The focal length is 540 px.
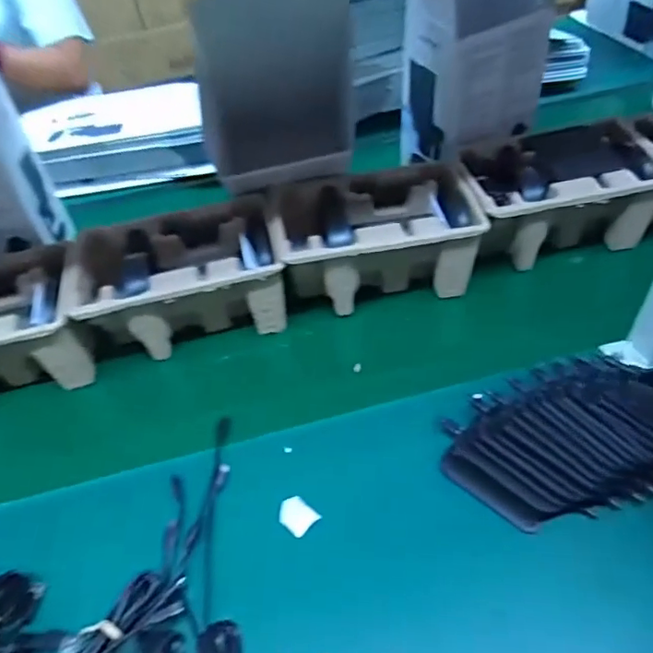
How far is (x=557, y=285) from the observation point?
0.67 metres

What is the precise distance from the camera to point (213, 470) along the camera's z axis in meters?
0.51

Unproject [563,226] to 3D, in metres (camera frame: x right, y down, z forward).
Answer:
(0.297, -0.126, 0.684)

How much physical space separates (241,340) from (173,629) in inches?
12.27

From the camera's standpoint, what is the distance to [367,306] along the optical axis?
65.1cm

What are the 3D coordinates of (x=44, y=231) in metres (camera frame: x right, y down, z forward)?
(-0.355, -0.119, 0.684)

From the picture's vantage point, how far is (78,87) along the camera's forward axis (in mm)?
1133

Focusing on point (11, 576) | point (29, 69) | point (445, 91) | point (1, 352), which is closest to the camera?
point (11, 576)

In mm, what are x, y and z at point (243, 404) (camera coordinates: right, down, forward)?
(-97, 91, 632)

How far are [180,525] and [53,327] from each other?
0.23 meters

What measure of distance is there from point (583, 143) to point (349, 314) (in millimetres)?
350

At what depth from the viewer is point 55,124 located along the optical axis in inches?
37.95

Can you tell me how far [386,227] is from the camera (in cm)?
57.9

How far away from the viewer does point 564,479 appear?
0.45m

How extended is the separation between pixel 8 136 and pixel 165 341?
307 millimetres

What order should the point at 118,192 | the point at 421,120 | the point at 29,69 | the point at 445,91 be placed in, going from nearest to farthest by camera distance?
the point at 445,91, the point at 421,120, the point at 118,192, the point at 29,69

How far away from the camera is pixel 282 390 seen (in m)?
0.64

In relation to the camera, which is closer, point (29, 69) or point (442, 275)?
point (442, 275)

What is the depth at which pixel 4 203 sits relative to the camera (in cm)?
63.0

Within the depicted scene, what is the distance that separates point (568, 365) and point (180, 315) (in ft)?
1.36

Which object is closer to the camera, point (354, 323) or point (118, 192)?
point (354, 323)

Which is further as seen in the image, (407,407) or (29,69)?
(29,69)

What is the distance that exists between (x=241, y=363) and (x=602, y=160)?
0.48 m
